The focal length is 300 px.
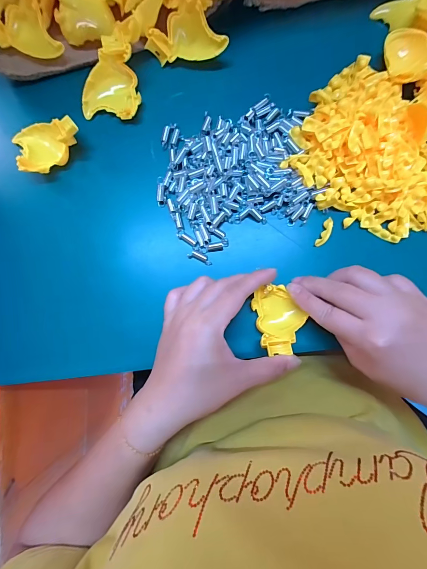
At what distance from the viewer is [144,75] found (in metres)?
0.31

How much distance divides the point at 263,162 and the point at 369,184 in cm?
9.8

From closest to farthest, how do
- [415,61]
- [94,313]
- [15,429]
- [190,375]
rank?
[190,375] → [415,61] → [15,429] → [94,313]

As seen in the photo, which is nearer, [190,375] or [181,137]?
[190,375]

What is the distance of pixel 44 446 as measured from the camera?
1.413 feet

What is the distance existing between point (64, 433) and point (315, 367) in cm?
40.6

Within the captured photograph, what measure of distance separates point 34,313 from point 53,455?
0.702 ft

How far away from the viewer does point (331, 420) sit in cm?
26.2

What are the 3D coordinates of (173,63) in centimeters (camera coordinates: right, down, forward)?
(-4.1, -22.7, 30.8)

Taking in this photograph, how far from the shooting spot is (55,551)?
0.25 metres

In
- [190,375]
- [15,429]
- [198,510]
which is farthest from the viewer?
[15,429]

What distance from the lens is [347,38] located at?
12.28 inches

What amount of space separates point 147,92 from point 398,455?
1.256 ft

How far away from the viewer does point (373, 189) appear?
0.27 metres

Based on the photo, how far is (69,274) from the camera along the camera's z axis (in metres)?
0.48

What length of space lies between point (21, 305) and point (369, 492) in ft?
1.50

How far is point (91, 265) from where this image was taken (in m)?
0.51

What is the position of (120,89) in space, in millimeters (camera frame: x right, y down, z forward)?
(-96, -201, 308)

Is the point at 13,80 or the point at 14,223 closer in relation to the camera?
the point at 13,80

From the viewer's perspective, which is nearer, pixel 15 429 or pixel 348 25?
pixel 348 25

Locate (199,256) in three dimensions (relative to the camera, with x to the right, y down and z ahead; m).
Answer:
(-0.014, -0.027, 0.296)

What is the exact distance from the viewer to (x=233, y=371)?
0.798 ft

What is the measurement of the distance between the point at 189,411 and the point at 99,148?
0.27 meters
